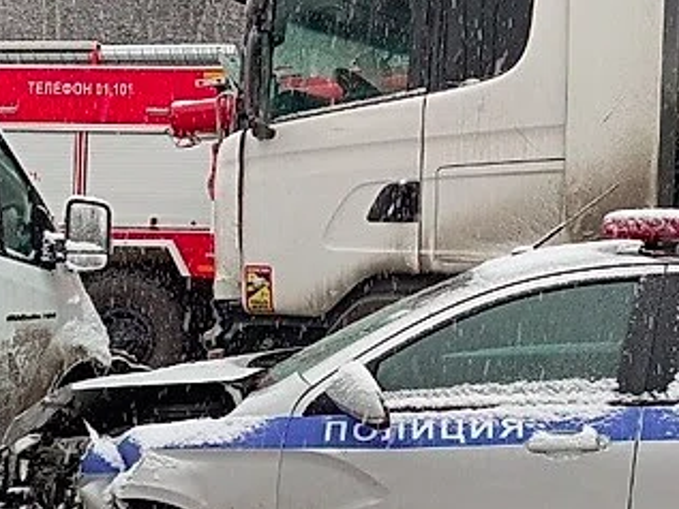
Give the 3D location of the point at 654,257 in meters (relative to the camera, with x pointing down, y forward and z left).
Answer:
(0.01, 4.75, -1.04)

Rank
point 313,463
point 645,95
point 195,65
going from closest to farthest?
point 313,463 → point 645,95 → point 195,65

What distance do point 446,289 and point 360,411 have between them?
66 centimetres

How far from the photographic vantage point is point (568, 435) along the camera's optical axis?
14.7 feet

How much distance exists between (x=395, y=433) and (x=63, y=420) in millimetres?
1520

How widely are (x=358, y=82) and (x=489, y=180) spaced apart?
0.87 metres

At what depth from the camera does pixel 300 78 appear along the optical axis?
7.46 meters

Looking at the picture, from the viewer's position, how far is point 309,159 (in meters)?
7.36

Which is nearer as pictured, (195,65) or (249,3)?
(249,3)

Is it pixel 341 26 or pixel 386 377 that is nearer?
pixel 386 377

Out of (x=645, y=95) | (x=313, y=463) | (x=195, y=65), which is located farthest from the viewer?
(x=195, y=65)

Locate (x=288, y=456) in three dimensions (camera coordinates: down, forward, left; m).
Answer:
(0.66, 4.72, 0.17)

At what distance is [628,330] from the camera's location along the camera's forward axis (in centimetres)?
463

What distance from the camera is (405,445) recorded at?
4607 millimetres

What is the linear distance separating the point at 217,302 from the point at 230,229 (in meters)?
0.44

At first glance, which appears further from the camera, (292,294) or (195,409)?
(292,294)

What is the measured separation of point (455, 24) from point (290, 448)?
303 centimetres

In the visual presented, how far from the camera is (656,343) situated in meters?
4.58

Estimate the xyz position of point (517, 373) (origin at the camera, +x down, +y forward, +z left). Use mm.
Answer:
(386, 4668, -577)

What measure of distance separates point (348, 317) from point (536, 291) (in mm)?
2516

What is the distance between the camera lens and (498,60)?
6.98 m

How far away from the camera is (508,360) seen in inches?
185

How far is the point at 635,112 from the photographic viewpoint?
22.1ft
